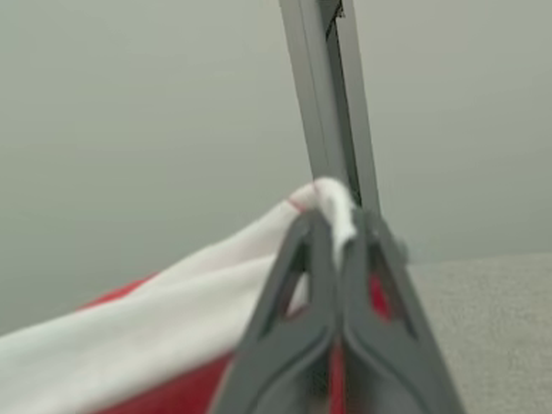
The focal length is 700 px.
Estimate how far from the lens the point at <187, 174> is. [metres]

0.736m

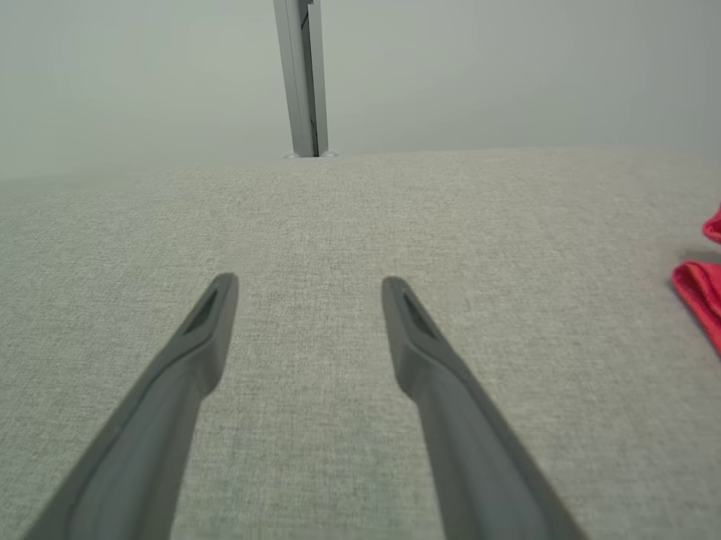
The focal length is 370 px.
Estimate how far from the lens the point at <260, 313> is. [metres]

0.192m

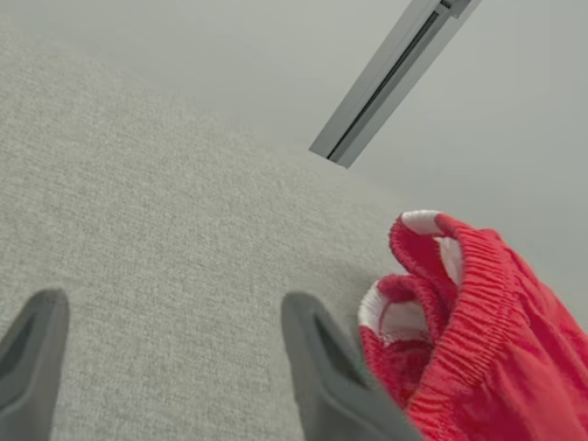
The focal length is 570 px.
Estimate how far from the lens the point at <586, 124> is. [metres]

0.803m

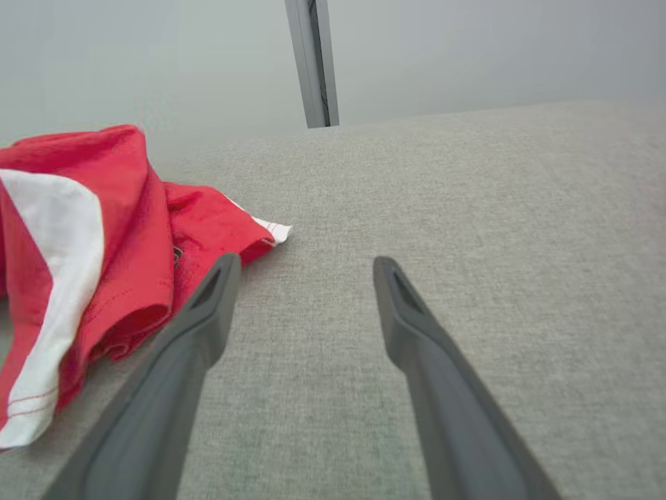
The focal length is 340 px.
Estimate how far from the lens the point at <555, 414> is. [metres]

0.127m

